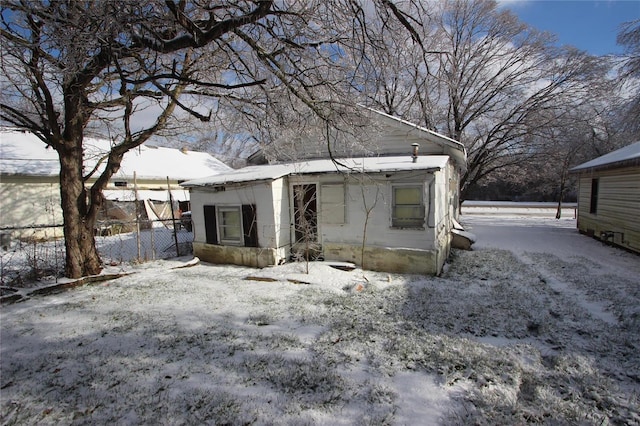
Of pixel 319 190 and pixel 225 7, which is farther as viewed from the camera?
pixel 319 190

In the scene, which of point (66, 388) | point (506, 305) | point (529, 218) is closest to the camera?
point (66, 388)

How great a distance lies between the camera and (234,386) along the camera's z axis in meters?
3.35

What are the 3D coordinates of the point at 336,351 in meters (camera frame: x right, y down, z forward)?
(0.23, 1.97, 4.17)

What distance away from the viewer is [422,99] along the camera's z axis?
14.7 ft

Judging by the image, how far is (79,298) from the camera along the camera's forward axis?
6324 millimetres

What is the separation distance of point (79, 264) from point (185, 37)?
643cm

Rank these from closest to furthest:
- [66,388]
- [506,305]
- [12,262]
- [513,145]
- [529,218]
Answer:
1. [66,388]
2. [506,305]
3. [12,262]
4. [513,145]
5. [529,218]

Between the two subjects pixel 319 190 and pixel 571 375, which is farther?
pixel 319 190

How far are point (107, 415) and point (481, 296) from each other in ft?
22.4

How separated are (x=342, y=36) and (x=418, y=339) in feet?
16.4

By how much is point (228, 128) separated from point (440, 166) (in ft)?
19.4

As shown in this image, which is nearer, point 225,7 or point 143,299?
point 225,7

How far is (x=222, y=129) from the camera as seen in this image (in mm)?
9109

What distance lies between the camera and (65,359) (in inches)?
155

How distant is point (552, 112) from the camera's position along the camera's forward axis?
16.9 meters

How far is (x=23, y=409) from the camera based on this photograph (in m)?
3.03

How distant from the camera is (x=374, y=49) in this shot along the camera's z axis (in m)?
4.67

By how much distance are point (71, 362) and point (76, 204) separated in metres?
4.70

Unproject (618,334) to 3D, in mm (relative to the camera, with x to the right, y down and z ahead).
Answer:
(4811, 1958, 4734)

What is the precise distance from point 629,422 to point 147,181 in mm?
20302

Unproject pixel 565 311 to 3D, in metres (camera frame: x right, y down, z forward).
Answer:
(4.83, 1.94, 5.78)

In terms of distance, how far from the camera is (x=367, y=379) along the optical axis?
3514mm
